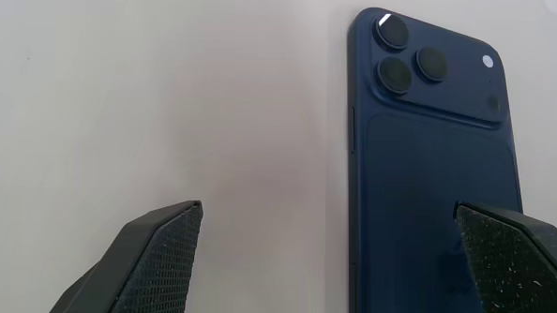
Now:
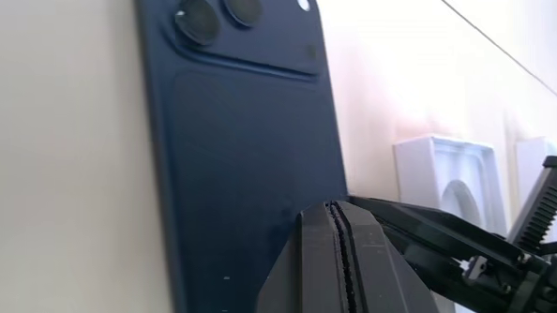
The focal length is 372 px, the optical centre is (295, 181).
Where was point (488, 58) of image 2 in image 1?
out of view
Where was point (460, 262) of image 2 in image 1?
out of view
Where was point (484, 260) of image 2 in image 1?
out of view
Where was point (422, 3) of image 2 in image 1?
out of view
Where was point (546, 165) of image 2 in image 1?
out of view
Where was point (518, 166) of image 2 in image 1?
out of view
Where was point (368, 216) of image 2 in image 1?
on the gripper
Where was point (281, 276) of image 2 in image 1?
on the gripper
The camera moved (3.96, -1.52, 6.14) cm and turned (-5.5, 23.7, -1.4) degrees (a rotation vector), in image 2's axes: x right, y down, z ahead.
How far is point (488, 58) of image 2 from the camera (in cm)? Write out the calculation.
In image 1: out of view, so can't triangulate
Estimated depth ~ 33.7 cm
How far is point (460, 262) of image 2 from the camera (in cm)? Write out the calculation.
In image 1: out of view, so can't triangulate
Estimated depth ~ 14.9 cm
